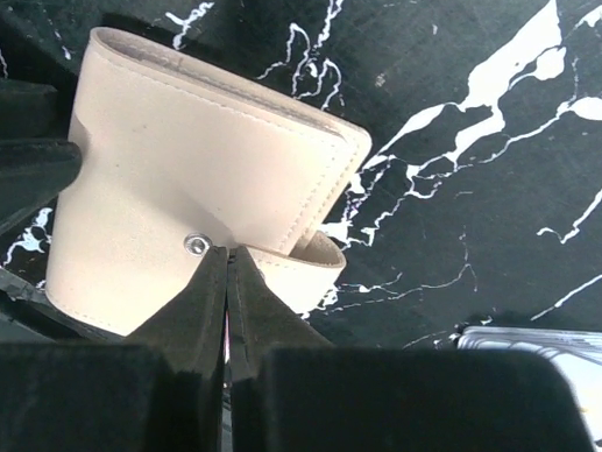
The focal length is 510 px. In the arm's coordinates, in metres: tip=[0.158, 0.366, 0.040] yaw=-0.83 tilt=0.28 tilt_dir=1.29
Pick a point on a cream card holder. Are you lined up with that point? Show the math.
Cream card holder: at (220, 164)
Spot straight below the gripper: (237, 206)
Offset right in the picture ~ -0.003 m
Offset up in the picture ~ 0.026 m
Picture right, in the arm's axes = (cos(yaw), sin(yaw)) = (cos(-0.83), sin(-0.83)) = (0.675, -0.738)
Picture up, in the arm's axes = (-sin(yaw), cos(yaw)) = (0.738, 0.675)
Move = offset right * picture right + offset up * picture up = -0.003 * (0.675, -0.738) + 0.026 * (0.738, 0.675) = (0.017, 0.020) m
New position = tip + move = (0.158, 0.366) + (0.017, 0.020) = (0.175, 0.386) m
Distance to move = sqrt(0.017**2 + 0.020**2) = 0.026 m
Lined up (within 0.02 m)? 0.026 >= 0.02, so no
